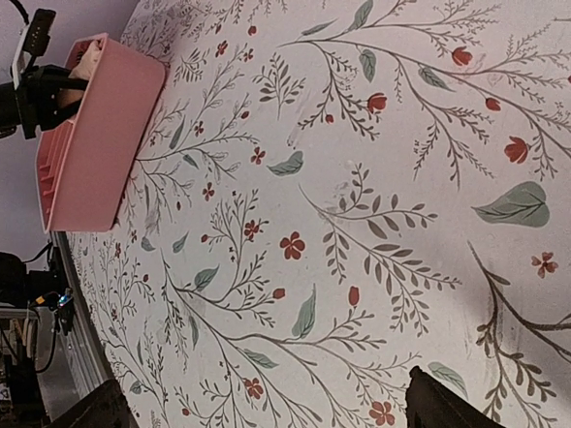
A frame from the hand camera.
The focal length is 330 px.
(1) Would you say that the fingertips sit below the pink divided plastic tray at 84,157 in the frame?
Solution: Yes
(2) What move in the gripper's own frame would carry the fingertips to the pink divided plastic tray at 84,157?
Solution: Left: 189 mm, then up: 25 mm, then forward: 253 mm
